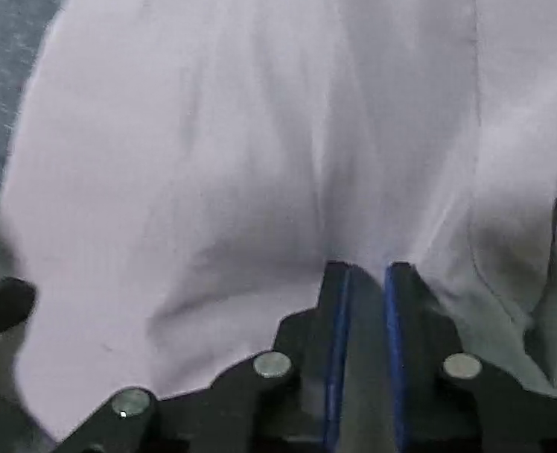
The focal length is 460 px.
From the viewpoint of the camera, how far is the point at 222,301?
126 millimetres

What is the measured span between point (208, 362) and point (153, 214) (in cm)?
4.5

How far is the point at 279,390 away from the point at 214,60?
97mm

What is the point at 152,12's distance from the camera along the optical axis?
0.146m

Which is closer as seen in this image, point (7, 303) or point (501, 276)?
point (501, 276)

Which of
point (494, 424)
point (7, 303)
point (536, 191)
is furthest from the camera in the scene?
point (7, 303)

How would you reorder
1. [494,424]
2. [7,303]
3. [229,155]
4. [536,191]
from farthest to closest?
1. [7,303]
2. [229,155]
3. [536,191]
4. [494,424]

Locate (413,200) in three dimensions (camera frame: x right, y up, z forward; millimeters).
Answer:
(33, 6, 110)

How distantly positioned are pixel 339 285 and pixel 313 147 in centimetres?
3.6

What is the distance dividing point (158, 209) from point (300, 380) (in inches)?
2.86

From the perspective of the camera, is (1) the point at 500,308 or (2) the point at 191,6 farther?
(2) the point at 191,6

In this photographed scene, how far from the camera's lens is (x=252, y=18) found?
0.129 metres

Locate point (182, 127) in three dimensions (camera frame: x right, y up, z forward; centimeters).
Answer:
(-2.9, 2.8, 13.3)

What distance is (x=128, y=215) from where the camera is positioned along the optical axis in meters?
0.139

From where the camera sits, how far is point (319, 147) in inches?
4.54

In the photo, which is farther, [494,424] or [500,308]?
[500,308]

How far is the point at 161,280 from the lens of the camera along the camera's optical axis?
0.131 meters

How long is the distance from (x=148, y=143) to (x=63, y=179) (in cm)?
4.1

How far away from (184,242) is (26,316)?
0.275 ft

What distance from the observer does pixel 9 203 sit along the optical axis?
166mm

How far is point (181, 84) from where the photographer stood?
0.446ft

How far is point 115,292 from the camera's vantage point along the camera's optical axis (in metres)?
0.139

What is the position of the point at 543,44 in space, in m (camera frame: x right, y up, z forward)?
(0.067, 0.046, 0.097)
